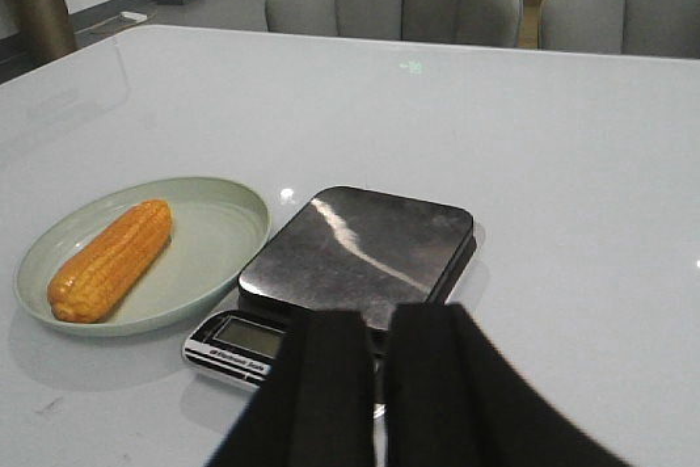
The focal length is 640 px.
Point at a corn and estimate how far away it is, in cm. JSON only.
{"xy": [92, 281], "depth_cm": 46.0}
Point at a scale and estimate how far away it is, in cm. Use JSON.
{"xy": [359, 251], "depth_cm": 46.0}
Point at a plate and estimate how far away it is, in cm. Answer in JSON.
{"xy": [223, 219], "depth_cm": 57.0}
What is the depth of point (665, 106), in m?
0.691
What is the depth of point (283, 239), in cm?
48.2
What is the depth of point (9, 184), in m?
0.694
